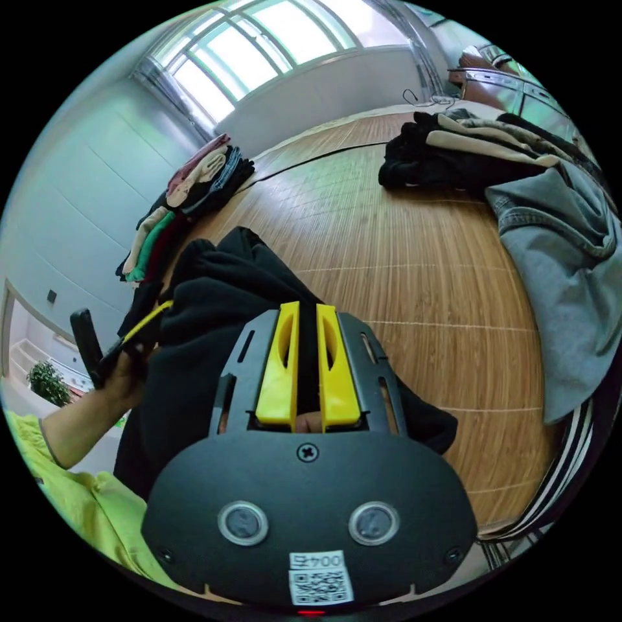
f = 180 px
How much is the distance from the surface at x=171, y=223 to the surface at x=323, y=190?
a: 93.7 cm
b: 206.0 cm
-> a
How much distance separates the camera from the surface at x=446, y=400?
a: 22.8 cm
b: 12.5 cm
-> b
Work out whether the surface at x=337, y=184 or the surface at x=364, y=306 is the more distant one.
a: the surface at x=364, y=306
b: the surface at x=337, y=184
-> b
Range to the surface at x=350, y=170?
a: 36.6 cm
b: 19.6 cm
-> a
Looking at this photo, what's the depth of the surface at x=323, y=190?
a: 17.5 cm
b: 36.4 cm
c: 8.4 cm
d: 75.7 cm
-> b
